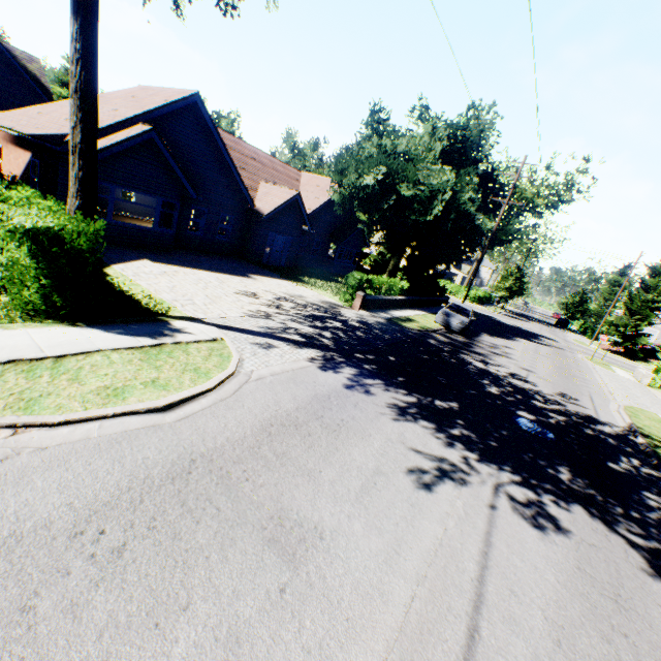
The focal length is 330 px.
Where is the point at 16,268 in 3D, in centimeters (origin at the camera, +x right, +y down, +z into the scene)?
(-608, -121, 639)

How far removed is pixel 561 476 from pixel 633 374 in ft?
87.6

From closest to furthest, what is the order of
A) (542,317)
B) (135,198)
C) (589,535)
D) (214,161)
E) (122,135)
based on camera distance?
1. (589,535)
2. (122,135)
3. (214,161)
4. (135,198)
5. (542,317)

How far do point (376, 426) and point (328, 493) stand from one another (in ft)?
7.97

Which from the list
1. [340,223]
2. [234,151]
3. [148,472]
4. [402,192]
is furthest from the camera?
[340,223]

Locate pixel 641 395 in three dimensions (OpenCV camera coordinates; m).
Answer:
(18.77, 3.89, 19.92)

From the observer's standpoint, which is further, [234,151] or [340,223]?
[340,223]

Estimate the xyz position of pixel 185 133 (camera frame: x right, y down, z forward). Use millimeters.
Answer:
(-7402, -10037, 16859)

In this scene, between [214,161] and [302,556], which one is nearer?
[302,556]

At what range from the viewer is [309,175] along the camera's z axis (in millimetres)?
30719

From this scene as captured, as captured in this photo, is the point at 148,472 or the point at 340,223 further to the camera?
the point at 340,223

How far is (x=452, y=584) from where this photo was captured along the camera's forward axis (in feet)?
13.3

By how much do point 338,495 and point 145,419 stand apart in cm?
315

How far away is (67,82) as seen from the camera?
50.3m

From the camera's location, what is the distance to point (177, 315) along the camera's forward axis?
9477 millimetres

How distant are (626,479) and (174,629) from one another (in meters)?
10.5

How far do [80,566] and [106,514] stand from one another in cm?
56

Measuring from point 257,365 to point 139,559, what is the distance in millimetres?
4976

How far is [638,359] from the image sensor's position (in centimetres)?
3953

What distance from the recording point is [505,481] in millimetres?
6527

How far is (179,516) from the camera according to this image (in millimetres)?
3771

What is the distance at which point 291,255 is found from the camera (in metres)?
25.4

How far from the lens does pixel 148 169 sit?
1511cm
